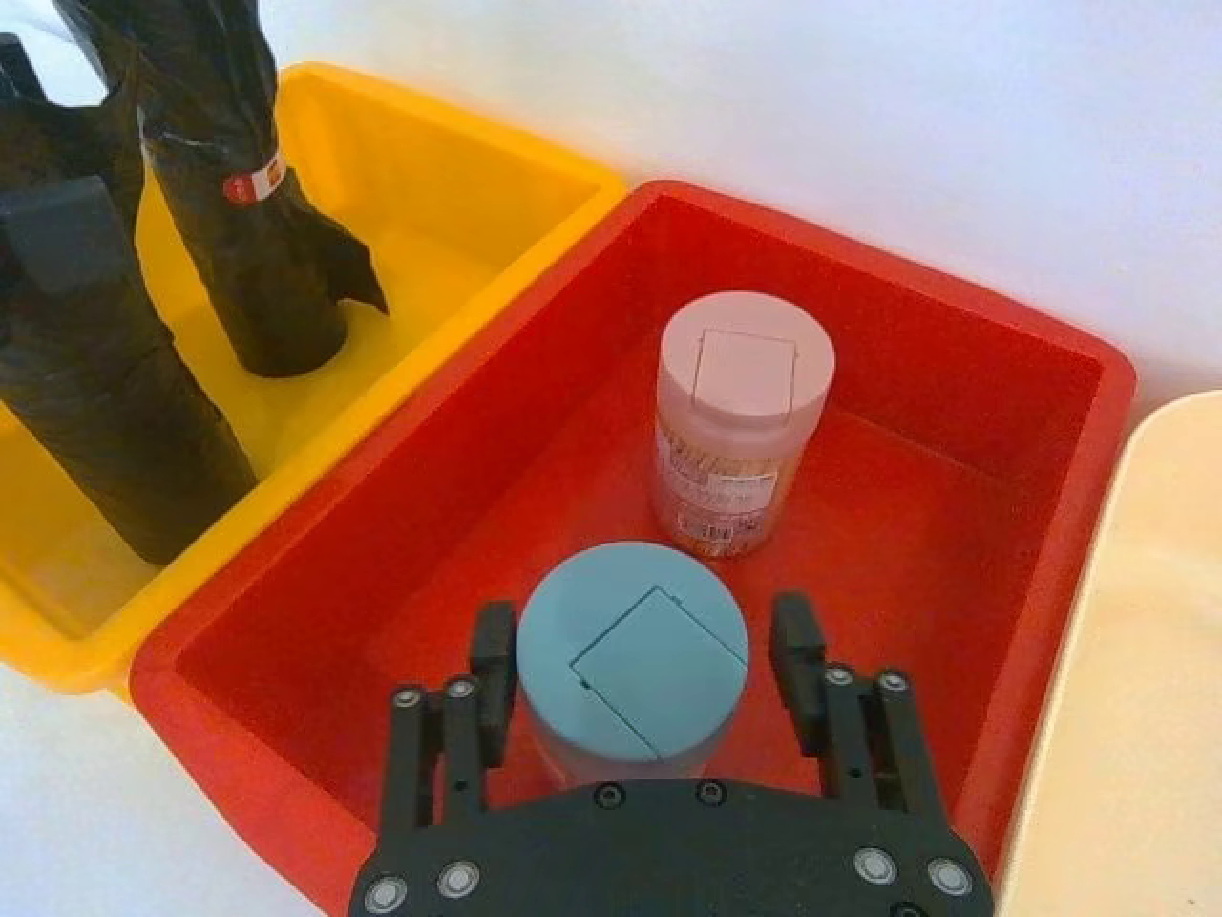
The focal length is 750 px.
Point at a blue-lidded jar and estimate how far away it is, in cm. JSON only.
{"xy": [629, 669], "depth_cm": 15.3}
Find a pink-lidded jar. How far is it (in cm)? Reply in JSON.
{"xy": [747, 413], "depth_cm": 20.1}
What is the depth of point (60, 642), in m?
0.171
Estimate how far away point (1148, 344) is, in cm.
23.9
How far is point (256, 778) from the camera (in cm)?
15.5
